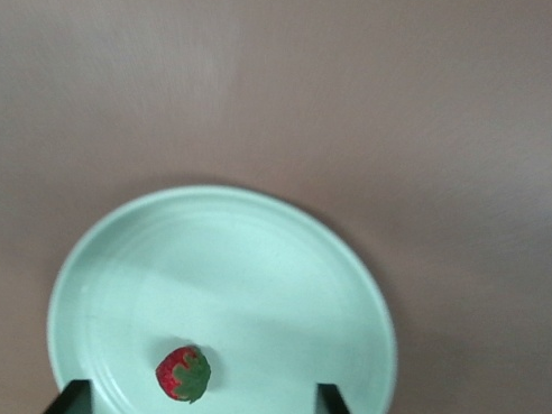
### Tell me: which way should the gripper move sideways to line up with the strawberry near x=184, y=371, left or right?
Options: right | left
left

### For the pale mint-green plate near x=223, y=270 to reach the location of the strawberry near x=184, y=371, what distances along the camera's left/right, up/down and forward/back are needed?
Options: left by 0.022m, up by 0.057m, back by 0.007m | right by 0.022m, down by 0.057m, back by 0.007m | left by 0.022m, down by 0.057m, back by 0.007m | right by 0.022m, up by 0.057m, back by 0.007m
left by 0.022m, down by 0.057m, back by 0.007m

